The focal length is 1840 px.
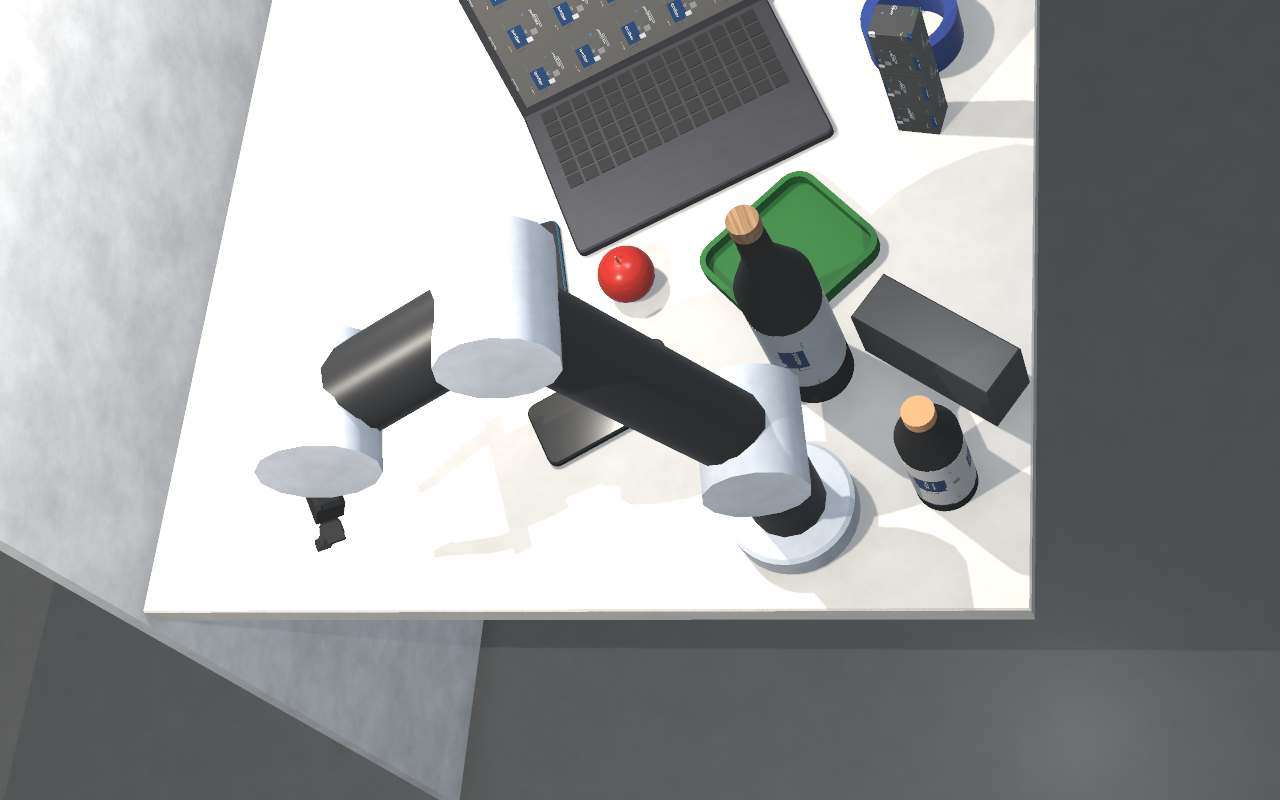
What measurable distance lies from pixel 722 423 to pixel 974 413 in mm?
341

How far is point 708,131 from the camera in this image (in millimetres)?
1982

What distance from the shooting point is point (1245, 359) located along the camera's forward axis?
2638mm

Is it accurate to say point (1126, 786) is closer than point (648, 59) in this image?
No

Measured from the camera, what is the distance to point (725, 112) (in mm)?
1986

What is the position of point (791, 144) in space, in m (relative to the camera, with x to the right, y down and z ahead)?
(0.160, -0.270, 1.943)

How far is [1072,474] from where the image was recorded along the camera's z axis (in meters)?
2.645

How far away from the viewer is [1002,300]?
180.7 centimetres

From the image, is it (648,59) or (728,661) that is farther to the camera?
(728,661)

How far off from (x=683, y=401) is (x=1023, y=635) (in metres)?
1.228

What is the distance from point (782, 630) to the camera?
2.679 m

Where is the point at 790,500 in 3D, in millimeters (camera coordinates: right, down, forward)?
(132, 88, 1616)

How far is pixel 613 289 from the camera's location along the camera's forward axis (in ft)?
6.228

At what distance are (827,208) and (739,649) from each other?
0.963 meters

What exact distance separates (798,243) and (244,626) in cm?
80.1

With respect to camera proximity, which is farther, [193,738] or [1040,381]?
[193,738]

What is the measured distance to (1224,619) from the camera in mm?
2495
